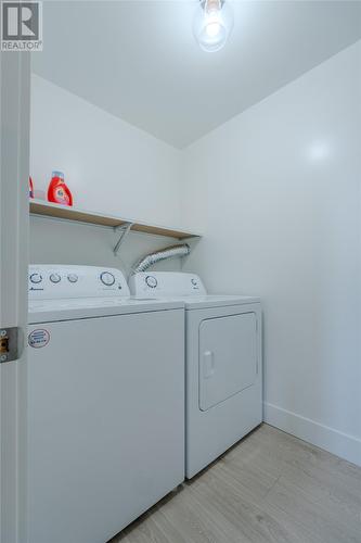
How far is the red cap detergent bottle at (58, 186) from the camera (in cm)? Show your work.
Edges: (59, 171), (60, 205)
Physical size ≈ 21.1 cm
Size in pixels = √((60 − 59)² + (205 − 171)²) = 34 px
Focal length ≈ 240 px
Distance = focal length × physical size ÷ size in pixels = 240 × 21.1 ÷ 34 = 148.9 cm
